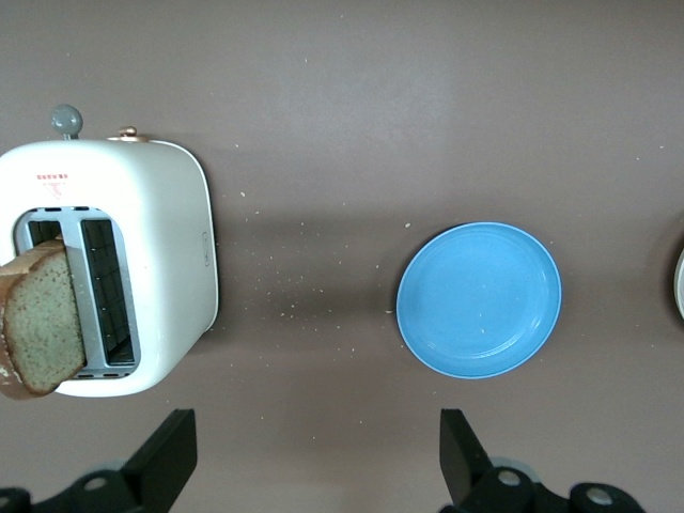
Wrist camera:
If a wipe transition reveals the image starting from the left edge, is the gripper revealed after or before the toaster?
After
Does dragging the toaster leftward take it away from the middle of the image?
Yes
